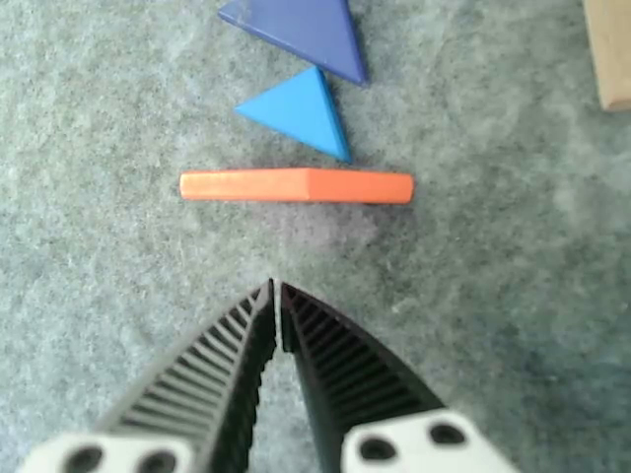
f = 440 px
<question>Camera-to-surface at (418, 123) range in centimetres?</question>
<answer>around 15.8 cm</answer>
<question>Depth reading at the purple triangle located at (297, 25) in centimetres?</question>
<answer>around 16.7 cm</answer>
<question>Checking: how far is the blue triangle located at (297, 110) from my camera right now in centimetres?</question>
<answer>around 16.6 cm</answer>
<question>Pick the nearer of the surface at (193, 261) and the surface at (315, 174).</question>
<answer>the surface at (315, 174)</answer>
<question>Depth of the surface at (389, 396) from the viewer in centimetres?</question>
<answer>around 8.8 cm</answer>
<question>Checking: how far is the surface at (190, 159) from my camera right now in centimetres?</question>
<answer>around 19.3 cm</answer>
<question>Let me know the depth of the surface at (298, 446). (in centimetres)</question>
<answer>around 17.2 cm</answer>
